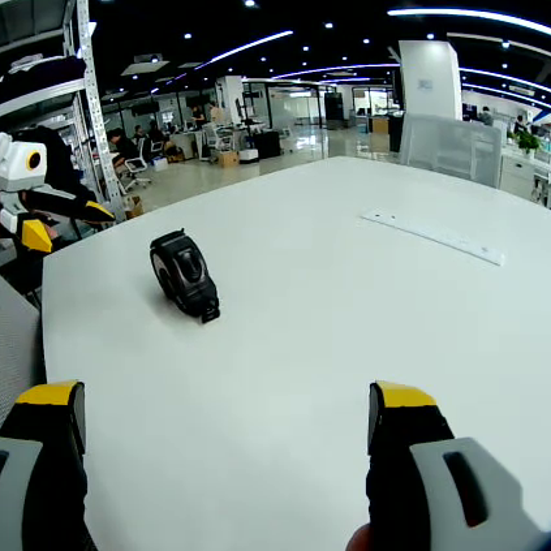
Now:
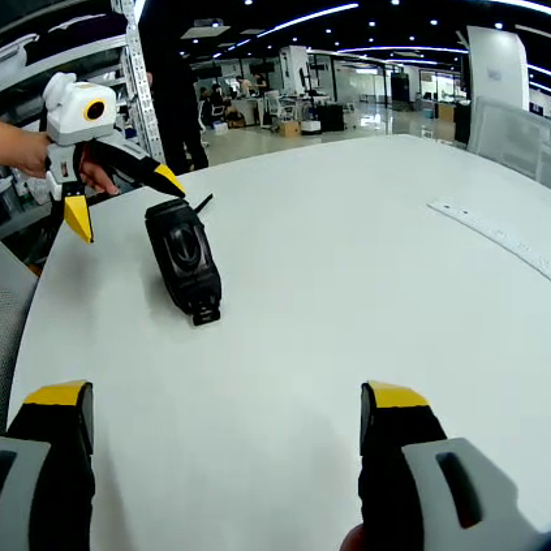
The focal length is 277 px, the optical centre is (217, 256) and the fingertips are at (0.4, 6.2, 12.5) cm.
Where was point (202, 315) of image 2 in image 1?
[208, 314]
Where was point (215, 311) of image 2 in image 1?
[216, 311]
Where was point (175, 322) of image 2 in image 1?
[183, 325]
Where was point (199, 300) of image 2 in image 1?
[204, 303]
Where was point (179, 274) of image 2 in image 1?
[186, 285]
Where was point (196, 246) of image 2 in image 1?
[198, 264]
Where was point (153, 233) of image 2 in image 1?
[159, 258]
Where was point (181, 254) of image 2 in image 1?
[189, 270]
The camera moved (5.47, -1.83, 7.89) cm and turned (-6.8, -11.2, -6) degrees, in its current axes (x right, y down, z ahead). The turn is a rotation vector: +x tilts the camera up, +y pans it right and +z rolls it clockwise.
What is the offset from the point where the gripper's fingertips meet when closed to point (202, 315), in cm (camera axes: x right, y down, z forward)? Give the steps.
Match in image 1: (208, 314)
Lens distortion: small
Without the rotation = (208, 314) rotated by (6.8, 11.2, 6) degrees = (258, 282)
Shift in x = 258 - 202 = 56 px
Pixels from centre = 258 - 217 = 41 px
Depth = (focal length × move right - pixels from centre × move ahead) / shift = (277 × 5.47 - 41 × 7.89) / 56 = (1515.19 - 323.49) / 56 = 1191.7 / 56 = 21.3 cm
Right of the camera = (x - centre x) × depth / focal length = (202 - 217) × 21.3 / 277 = -1.2 cm
Down from the camera = (y - centre y) × depth / focal length = (315 - 256) × 21.3 / 277 = 4.5 cm
Offset = (right, down, depth) - fingertips = (-1.2, 4.5, 21.3) - (0.4, 6.2, 12.5) = (-1.6, -1.7, 8.8) cm
Would closing now pinch that exact spot? no
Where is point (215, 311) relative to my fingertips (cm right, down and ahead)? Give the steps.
Match in image 1: (216, 311)
Lens distortion: small
Without the rotation = (216, 311) rotated by (6.8, 11.2, 6) degrees = (266, 280)
Shift in x = 266 - 215 = 51 px
Pixels from centre = 266 - 217 = 49 px
Depth = (focal length × move right - pixels from centre × move ahead) / shift = (277 × 5.47 - 49 × 7.89) / 51 = (1515.19 - 386.61) / 51 = 1128.58 / 51 = 22.1 cm
Right of the camera = (x - centre x) × depth / focal length = (215 - 217) × 22.1 / 277 = -0.2 cm
Down from the camera = (y - centre y) × depth / focal length = (311 - 256) × 22.1 / 277 = 4.4 cm
Offset = (right, down, depth) - fingertips = (-0.2, 4.4, 22.1) - (0.4, 6.2, 12.5) = (-0.6, -1.8, 9.6) cm
Would closing now pinch that exact spot? no
